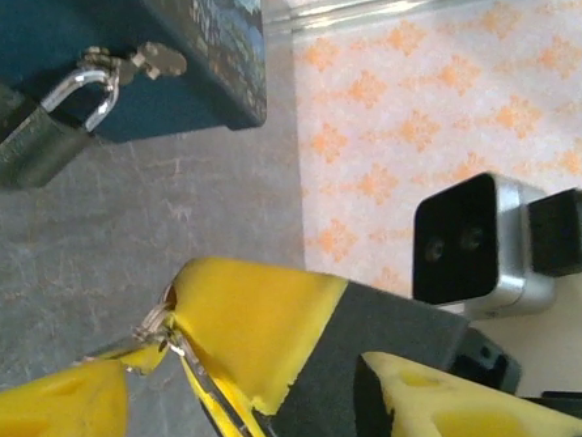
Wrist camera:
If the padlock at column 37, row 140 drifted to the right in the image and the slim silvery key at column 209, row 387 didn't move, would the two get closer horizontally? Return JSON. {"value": "yes"}
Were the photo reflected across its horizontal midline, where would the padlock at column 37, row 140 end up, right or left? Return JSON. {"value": "left"}
